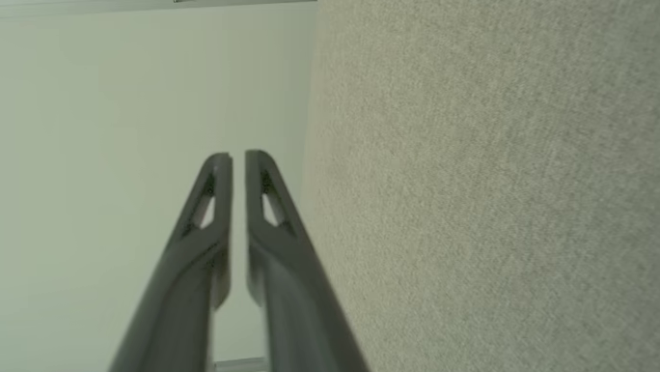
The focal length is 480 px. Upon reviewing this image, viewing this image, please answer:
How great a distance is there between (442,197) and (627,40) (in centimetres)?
12.1

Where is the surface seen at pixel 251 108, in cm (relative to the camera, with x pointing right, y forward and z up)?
(-12.8, 77.6, 12.7)

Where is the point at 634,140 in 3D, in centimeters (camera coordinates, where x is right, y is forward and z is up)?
(9.0, 16.4, 1.5)

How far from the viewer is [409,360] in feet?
1.047

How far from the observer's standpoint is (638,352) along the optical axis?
174 millimetres

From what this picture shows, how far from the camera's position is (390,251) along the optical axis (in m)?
0.333

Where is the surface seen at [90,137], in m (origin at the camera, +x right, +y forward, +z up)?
(-0.393, 0.726, 0.076)

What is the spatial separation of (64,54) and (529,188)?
660 millimetres

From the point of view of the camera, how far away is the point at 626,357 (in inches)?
7.02

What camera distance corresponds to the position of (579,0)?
17.4 centimetres

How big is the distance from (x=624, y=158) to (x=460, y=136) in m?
0.084

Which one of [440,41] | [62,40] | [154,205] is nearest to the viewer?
[440,41]

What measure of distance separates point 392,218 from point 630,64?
181 millimetres

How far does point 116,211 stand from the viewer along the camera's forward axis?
0.828 m

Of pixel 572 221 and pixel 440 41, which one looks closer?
pixel 572 221

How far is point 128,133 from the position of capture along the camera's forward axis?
0.742 metres

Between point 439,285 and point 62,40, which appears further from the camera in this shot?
point 62,40

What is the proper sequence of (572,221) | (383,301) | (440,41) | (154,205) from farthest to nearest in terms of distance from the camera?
1. (154,205)
2. (383,301)
3. (440,41)
4. (572,221)

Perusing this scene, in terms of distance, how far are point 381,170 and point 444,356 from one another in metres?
0.114

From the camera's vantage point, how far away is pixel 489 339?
241 millimetres

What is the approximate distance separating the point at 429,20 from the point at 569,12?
0.288 ft

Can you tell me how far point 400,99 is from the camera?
29.7 centimetres

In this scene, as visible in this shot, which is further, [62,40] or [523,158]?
[62,40]
